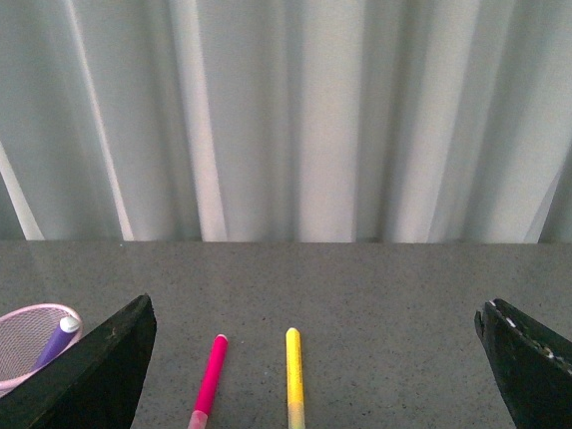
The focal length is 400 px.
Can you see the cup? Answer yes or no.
yes

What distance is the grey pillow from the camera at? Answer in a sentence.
I don't see a grey pillow.

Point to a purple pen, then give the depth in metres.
(57, 338), 0.332 meters

